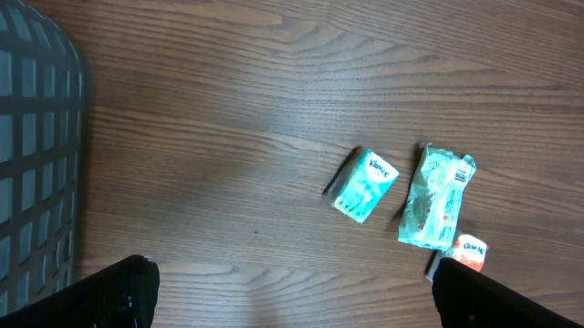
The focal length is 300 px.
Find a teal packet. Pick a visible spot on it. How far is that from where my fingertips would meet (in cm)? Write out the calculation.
Where the fingertips would meet: pixel (290, 269), depth ≈ 9.5 cm
Teal packet: pixel (444, 172), depth ≈ 34.2 cm
Ahead = object depth - fingertip depth = 34.2 - 9.5 = 24.7 cm
Right of the fingertips ≈ 17.7 cm
Down from the fingertips ≈ -2.4 cm
Distance = √(ahead² + right² + down²) = √(24.7² + 17.7² + (-2.4)²) = 30.5 cm
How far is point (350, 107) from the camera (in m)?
0.34
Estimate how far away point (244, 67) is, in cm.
31.1
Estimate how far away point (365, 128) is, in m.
0.34
